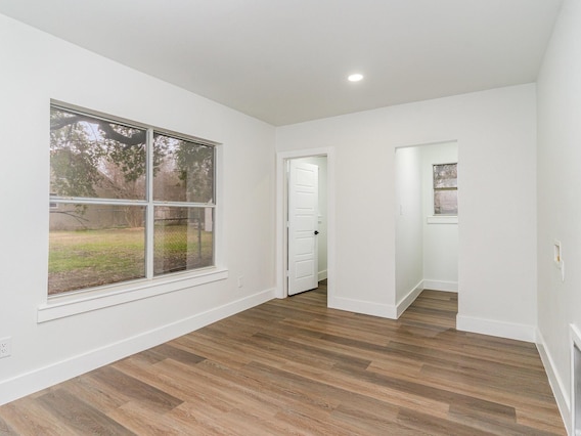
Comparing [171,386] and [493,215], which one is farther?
[493,215]

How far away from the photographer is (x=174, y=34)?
239cm

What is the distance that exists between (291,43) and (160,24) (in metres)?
0.94

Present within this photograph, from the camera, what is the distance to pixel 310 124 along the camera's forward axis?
4497 mm

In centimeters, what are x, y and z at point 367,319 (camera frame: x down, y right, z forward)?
(121, 92, 384)

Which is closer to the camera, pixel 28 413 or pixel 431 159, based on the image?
pixel 28 413

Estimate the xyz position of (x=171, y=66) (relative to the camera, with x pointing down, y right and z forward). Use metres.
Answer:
(-1.35, -1.06, 2.90)

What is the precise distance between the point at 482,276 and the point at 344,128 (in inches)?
93.3

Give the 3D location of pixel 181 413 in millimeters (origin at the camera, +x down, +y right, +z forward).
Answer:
(1228, -682, 2042)

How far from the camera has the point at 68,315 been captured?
2.48 metres

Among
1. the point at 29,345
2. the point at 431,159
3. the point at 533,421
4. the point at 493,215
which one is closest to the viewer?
the point at 533,421

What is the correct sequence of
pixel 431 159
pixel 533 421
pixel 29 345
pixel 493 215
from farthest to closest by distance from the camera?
pixel 431 159 > pixel 493 215 > pixel 29 345 > pixel 533 421

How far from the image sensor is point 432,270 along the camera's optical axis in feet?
17.6

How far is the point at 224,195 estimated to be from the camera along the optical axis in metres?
3.94

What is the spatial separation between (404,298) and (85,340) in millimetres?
3538

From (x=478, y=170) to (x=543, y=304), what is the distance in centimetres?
142

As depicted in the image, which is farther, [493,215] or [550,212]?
[493,215]

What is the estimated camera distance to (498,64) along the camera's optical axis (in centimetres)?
280

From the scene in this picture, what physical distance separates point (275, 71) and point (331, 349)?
262 centimetres

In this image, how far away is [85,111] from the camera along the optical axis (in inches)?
106

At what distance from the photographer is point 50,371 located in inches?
93.7

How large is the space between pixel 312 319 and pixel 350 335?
2.00ft

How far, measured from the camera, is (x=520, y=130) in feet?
10.5
